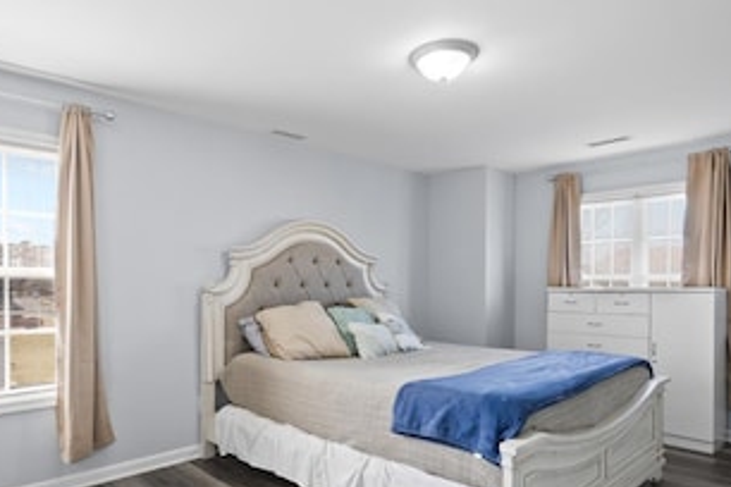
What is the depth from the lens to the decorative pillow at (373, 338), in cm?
379.3
